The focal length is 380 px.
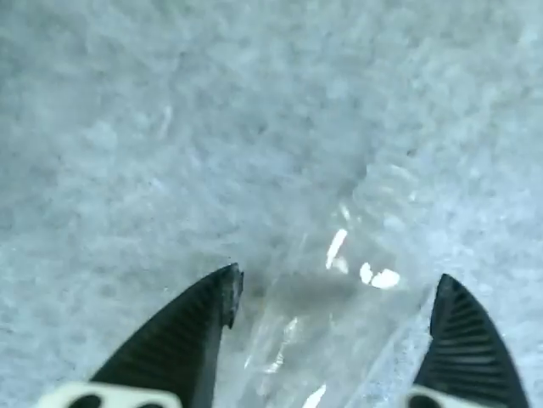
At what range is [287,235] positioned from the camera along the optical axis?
129mm

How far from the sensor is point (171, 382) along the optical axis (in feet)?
0.262

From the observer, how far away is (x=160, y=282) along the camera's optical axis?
0.471 feet

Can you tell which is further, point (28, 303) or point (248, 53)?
point (28, 303)

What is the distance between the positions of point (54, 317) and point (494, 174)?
170 millimetres

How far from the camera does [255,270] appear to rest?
0.138 metres

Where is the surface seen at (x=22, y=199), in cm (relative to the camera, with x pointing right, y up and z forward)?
(-8.7, 0.2, 12.9)

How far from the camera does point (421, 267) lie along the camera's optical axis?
0.434 ft

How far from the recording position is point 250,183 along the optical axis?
4.74 inches

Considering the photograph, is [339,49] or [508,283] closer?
[339,49]

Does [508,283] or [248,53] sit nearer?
[248,53]

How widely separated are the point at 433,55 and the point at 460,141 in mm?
26

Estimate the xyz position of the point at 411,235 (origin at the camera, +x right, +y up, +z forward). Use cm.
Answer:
(4.3, -1.0, 12.6)

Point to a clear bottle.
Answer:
(339,331)

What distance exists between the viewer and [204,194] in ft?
0.405

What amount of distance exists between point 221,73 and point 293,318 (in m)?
0.093

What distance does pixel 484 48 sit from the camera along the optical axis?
0.098 meters
